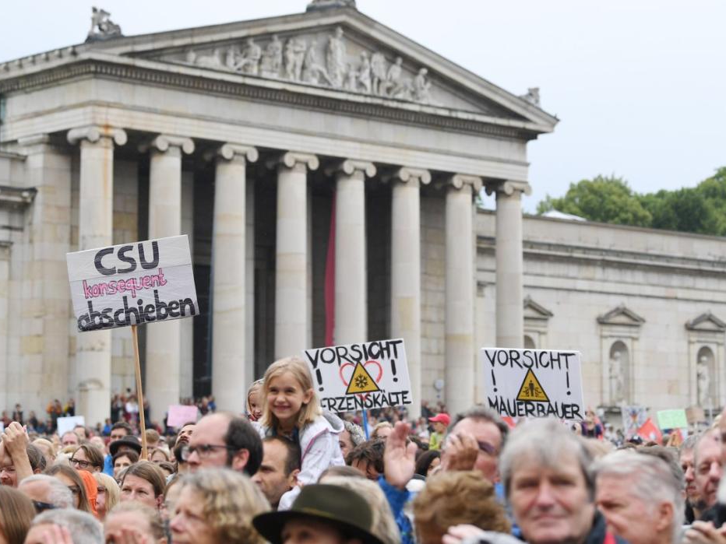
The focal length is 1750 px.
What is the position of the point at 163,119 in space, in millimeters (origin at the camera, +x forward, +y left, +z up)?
(53409, 6108, 4667)

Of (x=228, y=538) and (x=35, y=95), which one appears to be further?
(x=35, y=95)

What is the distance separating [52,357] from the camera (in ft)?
174

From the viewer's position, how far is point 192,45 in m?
54.2

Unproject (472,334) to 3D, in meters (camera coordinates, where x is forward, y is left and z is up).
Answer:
(61.56, -3.86, -2.20)

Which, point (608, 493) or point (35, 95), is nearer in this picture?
point (608, 493)

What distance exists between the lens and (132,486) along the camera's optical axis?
44.2 ft

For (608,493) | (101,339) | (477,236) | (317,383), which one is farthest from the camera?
(477,236)

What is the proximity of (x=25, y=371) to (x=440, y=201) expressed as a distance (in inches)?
712

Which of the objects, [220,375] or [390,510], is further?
[220,375]

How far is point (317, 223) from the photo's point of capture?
2453 inches

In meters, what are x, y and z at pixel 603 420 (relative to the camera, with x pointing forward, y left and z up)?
(68.18, -9.38, -5.81)

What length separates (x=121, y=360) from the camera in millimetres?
54910

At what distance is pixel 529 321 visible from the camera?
6975 centimetres

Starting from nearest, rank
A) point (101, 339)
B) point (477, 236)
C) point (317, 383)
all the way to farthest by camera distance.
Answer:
point (317, 383) < point (101, 339) < point (477, 236)

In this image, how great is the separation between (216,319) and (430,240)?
1249cm

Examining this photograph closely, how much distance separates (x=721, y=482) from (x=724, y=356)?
231 feet

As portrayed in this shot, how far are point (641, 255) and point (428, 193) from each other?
45.9ft

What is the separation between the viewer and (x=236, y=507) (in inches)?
343

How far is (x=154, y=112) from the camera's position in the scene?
175ft

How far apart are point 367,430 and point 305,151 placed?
3426cm

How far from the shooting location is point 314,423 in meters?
12.5

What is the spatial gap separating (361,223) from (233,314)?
20.7 feet
